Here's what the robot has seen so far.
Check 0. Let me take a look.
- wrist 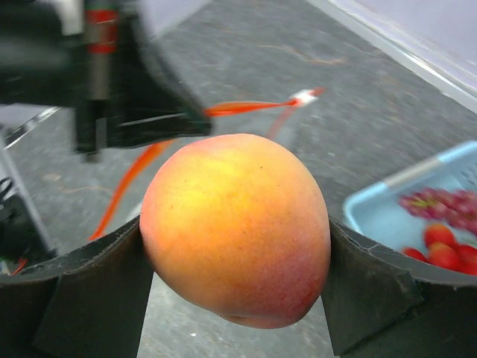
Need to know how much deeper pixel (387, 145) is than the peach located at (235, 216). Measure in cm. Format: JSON {"result_cm": 39}
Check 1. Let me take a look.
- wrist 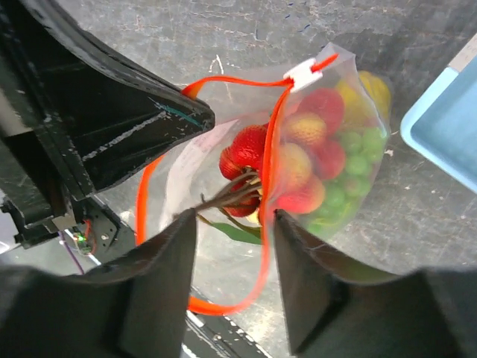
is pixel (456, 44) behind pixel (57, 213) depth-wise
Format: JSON {"result": true}
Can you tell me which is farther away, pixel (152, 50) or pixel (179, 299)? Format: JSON {"result": "pixel (152, 50)"}
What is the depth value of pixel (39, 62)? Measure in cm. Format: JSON {"result_cm": 10}
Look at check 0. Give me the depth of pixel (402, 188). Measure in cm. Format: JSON {"result_cm": 41}
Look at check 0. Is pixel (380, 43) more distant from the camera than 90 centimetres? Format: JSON {"result": false}
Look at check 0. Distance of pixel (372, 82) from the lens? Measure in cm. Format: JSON {"result_cm": 53}
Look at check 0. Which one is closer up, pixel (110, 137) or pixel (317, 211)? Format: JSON {"result": "pixel (317, 211)"}
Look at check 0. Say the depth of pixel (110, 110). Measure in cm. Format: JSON {"result_cm": 18}
